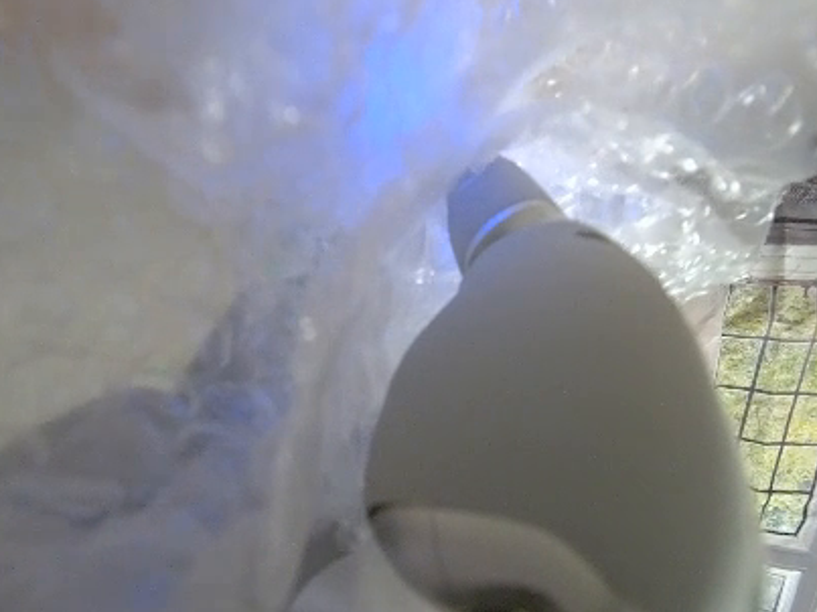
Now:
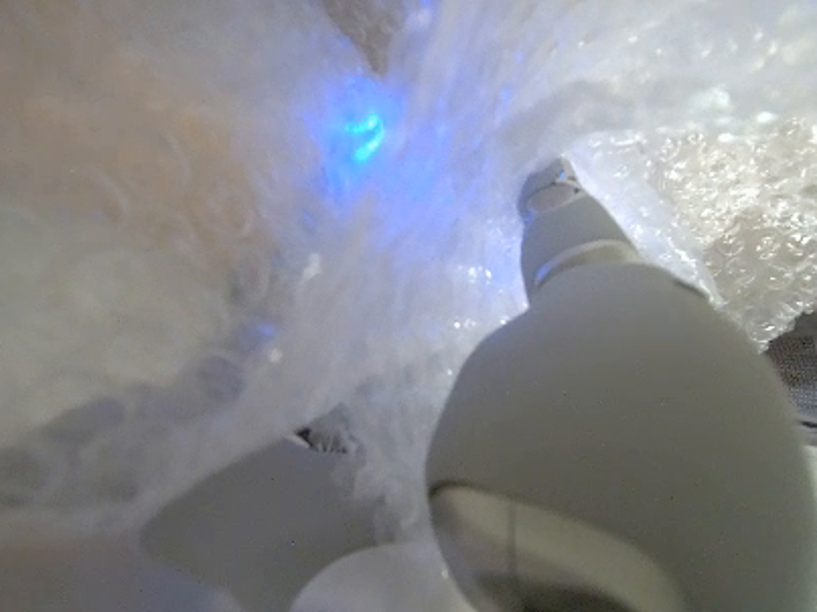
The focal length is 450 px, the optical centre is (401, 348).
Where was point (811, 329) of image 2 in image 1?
out of view
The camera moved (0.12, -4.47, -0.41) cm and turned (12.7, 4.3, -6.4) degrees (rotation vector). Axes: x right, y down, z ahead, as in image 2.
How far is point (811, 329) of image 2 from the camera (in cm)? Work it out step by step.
Same point in image 1: out of view, so can't triangulate
Depth by eye ≈ 64.1 cm
